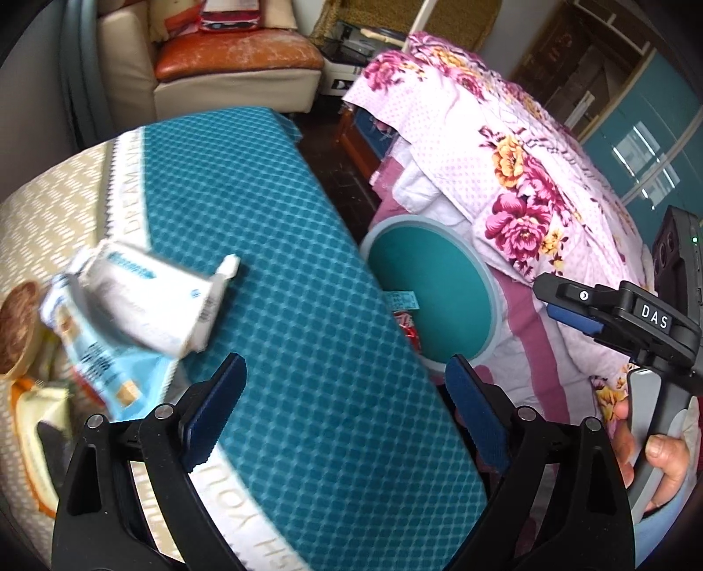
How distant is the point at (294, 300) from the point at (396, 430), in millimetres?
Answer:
134mm
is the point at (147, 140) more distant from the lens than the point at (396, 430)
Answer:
yes
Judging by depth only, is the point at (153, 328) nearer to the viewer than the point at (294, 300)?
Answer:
yes
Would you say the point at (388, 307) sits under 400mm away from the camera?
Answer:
yes
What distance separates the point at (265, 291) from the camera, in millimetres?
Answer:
213mm
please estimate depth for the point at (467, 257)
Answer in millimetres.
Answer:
405mm
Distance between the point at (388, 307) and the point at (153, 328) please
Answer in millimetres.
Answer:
192mm
